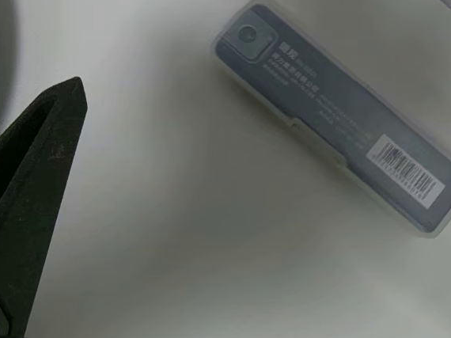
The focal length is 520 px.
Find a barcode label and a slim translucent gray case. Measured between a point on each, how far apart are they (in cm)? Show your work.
Barcode label: pixel (387, 154), depth ≈ 21.3 cm
Slim translucent gray case: pixel (342, 119), depth ≈ 21.6 cm
Gap across the image ≈ 2.3 cm
Depth gap = 21.6 - 21.3 = 0.3 cm
Straight-line distance = sqrt(gap across the image^2 + depth gap^2) = sqrt(2.3^2 + 0.3^2) = 2.3 cm
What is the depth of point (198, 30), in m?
0.252
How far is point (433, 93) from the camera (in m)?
0.255
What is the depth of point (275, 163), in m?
0.240
